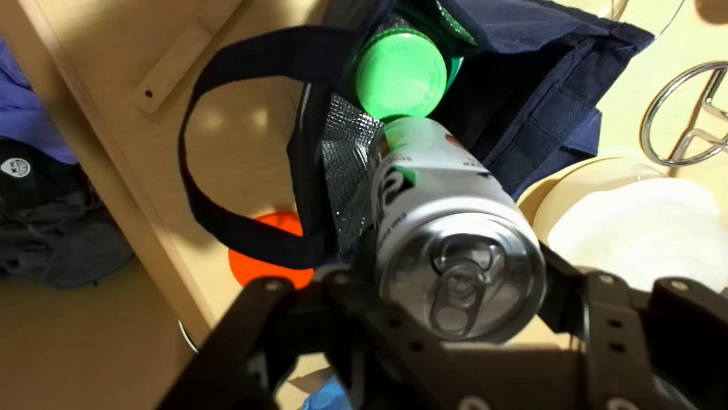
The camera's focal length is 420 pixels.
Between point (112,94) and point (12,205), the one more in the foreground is point (112,94).
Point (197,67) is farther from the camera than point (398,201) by 28 cm.
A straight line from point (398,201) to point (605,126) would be 48 cm long.
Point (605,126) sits 52 cm from the camera.
